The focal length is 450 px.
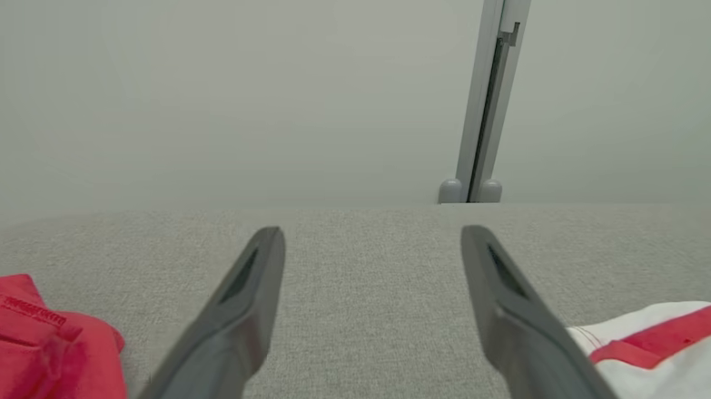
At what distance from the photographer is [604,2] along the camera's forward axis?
2.120ft

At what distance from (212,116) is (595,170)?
669 millimetres

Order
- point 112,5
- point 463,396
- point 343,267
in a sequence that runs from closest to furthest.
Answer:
1. point 463,396
2. point 343,267
3. point 112,5

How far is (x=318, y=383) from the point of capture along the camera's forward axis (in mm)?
245

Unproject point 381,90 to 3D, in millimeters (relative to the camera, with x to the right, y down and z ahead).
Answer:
(43, -171, 699)

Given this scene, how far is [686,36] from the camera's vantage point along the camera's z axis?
0.673 m

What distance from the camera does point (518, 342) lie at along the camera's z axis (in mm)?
74

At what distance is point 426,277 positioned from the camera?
32.9 cm

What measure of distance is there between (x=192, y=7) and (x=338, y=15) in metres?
0.201

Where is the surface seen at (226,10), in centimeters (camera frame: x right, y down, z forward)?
(-17.9, -26.5, 63.5)

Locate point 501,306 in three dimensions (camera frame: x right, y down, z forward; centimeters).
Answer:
(2.7, 2.0, 8.0)

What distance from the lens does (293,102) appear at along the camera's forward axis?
2.306 ft

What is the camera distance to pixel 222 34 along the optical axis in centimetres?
65.0

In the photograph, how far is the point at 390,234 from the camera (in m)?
0.391

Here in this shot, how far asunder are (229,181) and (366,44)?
0.319 meters

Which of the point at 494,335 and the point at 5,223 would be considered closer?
the point at 494,335

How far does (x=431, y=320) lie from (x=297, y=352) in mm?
89

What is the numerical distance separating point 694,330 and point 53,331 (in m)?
0.355

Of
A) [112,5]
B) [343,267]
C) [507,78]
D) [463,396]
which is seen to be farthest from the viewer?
[507,78]

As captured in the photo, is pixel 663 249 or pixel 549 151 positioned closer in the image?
pixel 663 249

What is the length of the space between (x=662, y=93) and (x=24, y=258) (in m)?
0.890

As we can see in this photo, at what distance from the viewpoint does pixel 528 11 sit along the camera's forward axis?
25.67 inches

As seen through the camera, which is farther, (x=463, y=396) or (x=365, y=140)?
(x=365, y=140)
